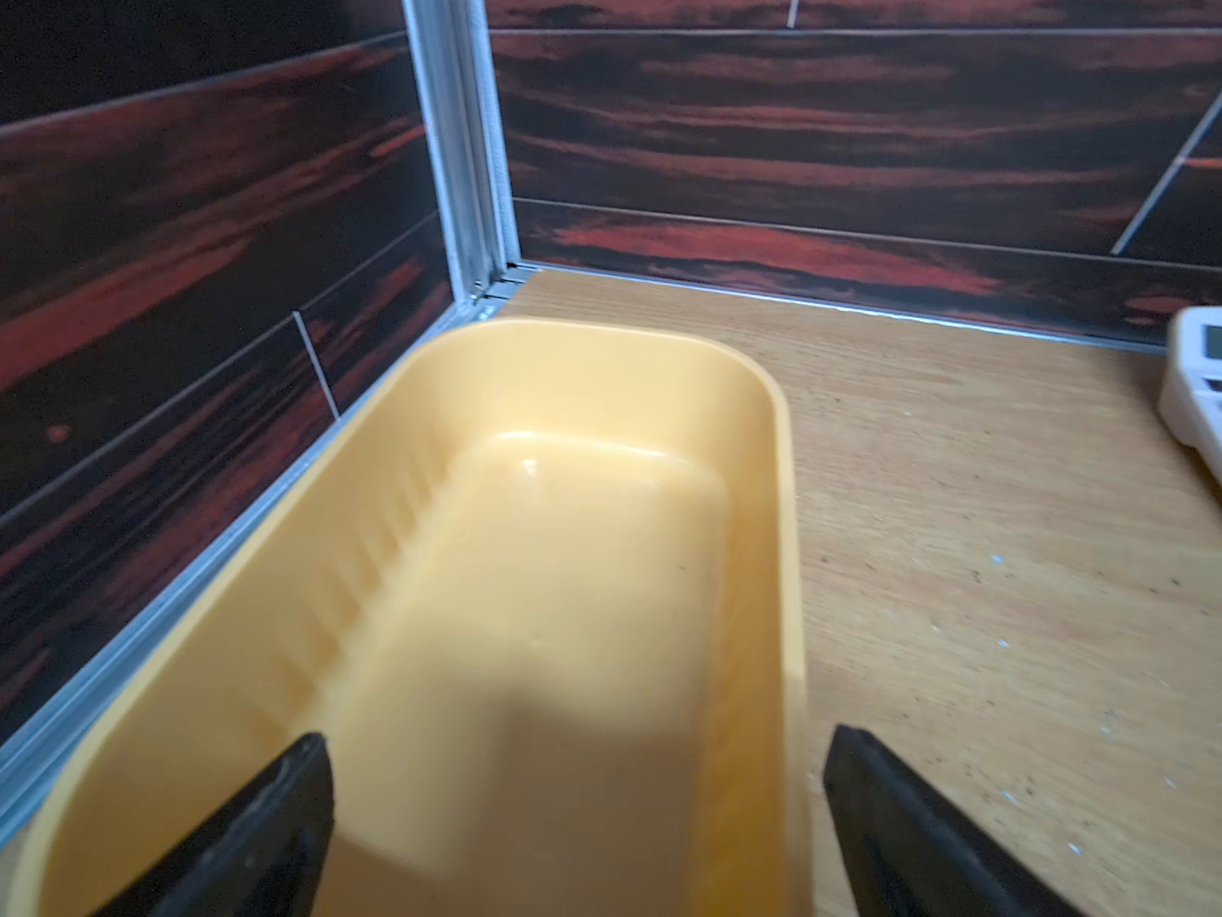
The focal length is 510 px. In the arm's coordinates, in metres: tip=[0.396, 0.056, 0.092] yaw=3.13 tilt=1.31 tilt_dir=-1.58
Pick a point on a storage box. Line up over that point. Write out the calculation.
Storage box: pixel (574, 374)
Going straight down, the gripper lands at: (578, 873)
Gap right in the picture ≈ 0.001 m
Gap up in the picture ≈ 0.181 m
Picture right, in the arm's axes = (cos(yaw), sin(yaw)) = (cos(3.13), sin(3.13)) = (-1.000, 0.012)
Picture up, in the arm's axes = (-sin(yaw), cos(yaw)) = (-0.012, -1.000)
Move = gap right · picture right + gap up · picture up = 0.001 · (-1.000, 0.012) + 0.181 · (-0.012, -1.000) = (-0.003, -0.181) m
New position = tip + move = (0.396, 0.056) + (-0.003, -0.181) = (0.393, -0.125) m
Distance to move = √((-0.003)² + (-0.181)²) = 0.181 m
Lined up already (within 0.02 m)? 0.181 ≥ 0.02, so no
